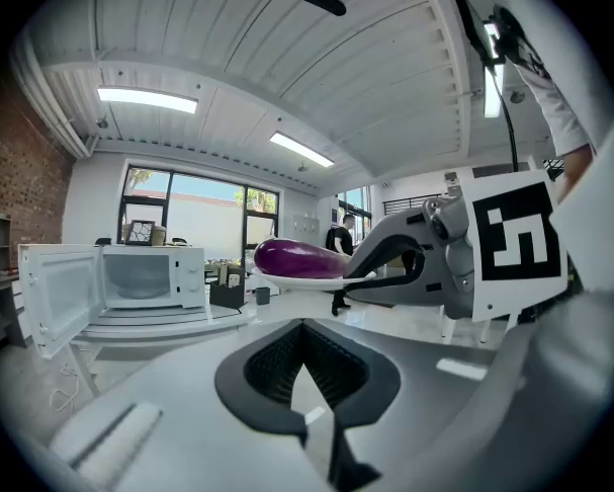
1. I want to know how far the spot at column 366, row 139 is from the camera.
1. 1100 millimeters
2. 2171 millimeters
2.
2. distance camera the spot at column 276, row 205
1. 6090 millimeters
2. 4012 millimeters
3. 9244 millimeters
2.
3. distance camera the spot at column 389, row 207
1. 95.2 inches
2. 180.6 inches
2.
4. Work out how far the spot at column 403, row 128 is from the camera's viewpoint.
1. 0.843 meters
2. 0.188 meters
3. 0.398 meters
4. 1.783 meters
4.
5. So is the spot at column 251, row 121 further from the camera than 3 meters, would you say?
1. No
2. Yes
1.
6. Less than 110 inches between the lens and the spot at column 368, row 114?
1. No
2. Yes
2.
